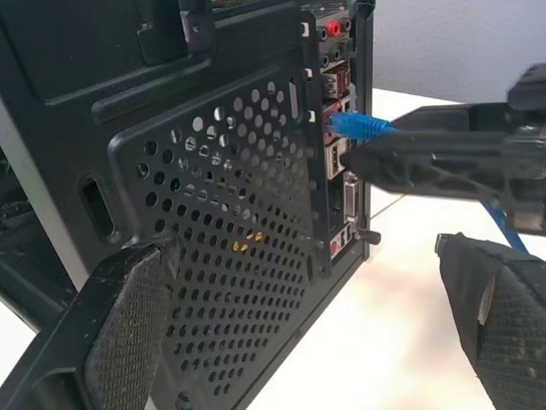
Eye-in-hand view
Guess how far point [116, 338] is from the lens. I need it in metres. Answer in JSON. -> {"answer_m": 0.065}
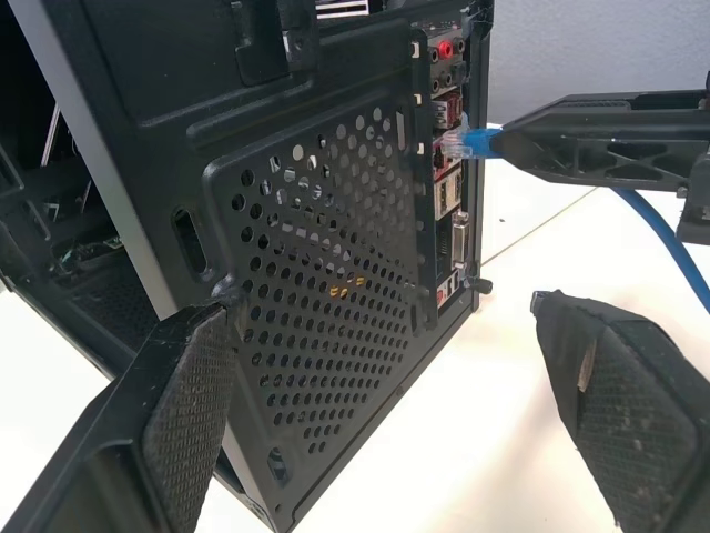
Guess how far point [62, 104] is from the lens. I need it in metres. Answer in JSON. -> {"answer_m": 0.098}
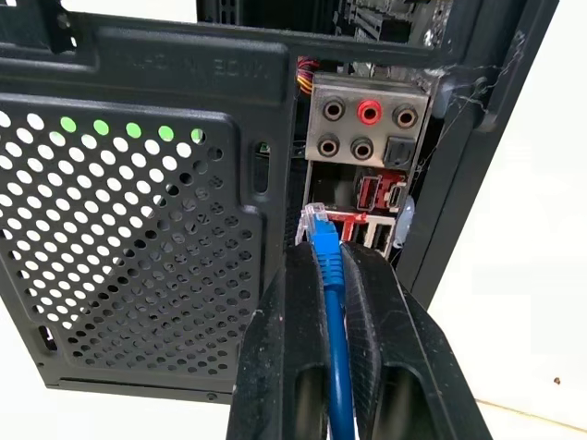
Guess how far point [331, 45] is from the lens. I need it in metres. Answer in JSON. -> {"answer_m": 0.105}
